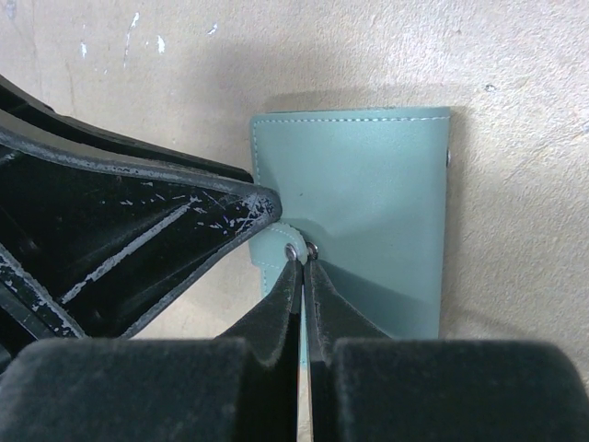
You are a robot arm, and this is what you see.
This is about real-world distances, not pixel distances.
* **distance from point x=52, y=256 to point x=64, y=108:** 18.6 centimetres
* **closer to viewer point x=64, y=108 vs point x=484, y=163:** point x=484, y=163
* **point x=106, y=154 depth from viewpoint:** 11.9 centimetres
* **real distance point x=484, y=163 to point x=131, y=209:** 11.2 centimetres
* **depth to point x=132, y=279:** 13.4 centimetres
